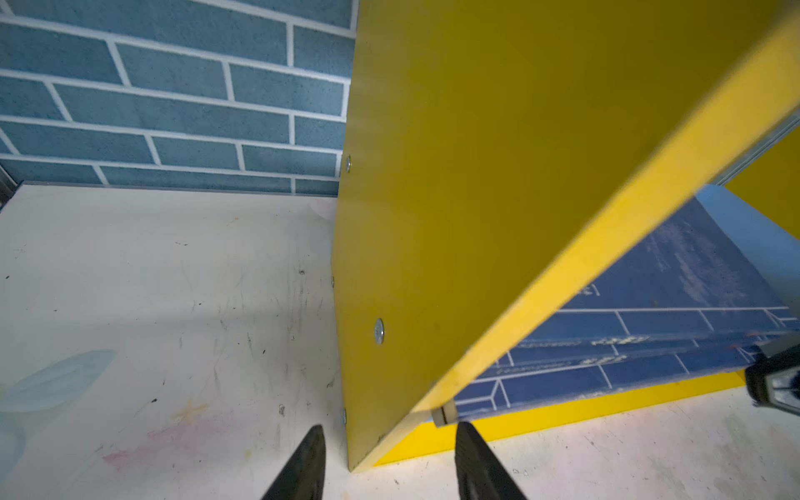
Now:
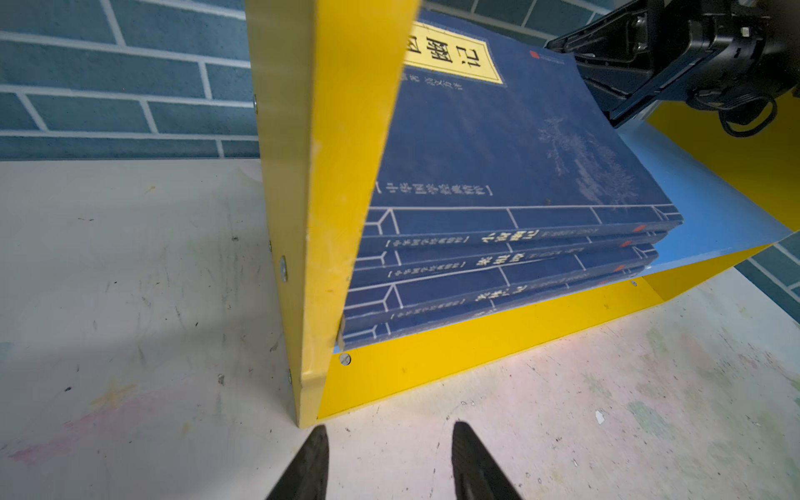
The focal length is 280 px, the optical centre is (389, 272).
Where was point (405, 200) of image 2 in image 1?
moved
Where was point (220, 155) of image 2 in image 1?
[292, 191]
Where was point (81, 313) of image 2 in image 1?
[170, 330]
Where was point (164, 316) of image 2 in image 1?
[237, 341]
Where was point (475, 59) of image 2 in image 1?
moved
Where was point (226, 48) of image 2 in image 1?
[314, 104]
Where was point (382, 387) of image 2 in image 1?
[433, 442]
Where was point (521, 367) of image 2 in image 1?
[578, 439]
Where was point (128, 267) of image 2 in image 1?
[211, 291]
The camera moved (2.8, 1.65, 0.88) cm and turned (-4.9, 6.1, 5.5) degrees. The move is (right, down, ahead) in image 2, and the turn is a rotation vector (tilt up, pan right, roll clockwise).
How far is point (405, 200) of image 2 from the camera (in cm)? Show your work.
In image 1: it moved, so can't triangulate
Estimated depth ≈ 9.4 cm
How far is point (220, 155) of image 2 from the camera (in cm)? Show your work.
In image 1: (292, 191)
Lens distortion: small
Corrected for the turn = (292, 191) rotated by (4.9, -6.1, -5.5) degrees = (245, 172)
Shift in x = 245 - 220 = 25 px
Pixels from centre = 245 - 389 = -144 px
Depth = (focal length · move right - pixels from centre · move ahead) / shift = (280 · 2.8 - (-144) · 0.88) / 25 = (784 - (-126.72)) / 25 = 910.72 / 25 = 36.4 cm
